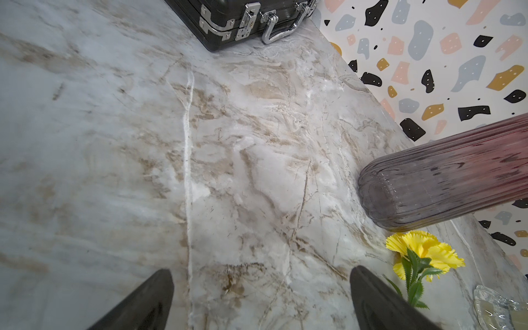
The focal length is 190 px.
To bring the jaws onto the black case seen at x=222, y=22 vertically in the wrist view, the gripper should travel 13.3 centimetres up.
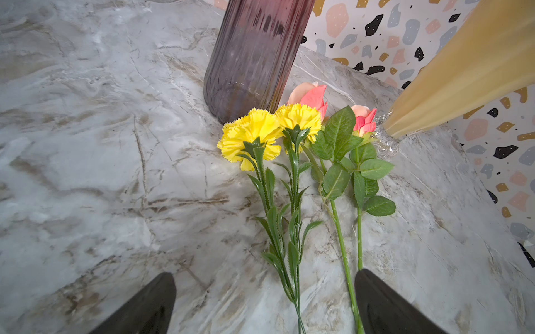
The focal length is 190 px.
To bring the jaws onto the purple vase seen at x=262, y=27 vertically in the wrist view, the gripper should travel 12.3 centimetres up.
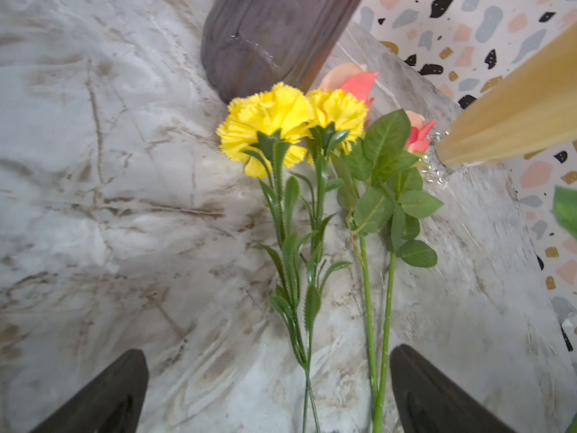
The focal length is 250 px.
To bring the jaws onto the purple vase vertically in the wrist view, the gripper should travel 11.9 centimetres up.
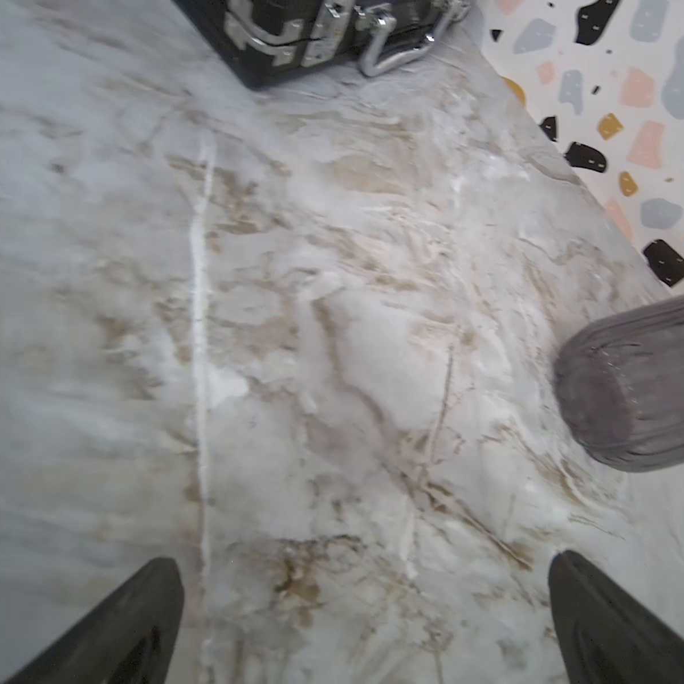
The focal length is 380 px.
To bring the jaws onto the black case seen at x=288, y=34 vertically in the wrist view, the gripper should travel 13.9 centimetres up.
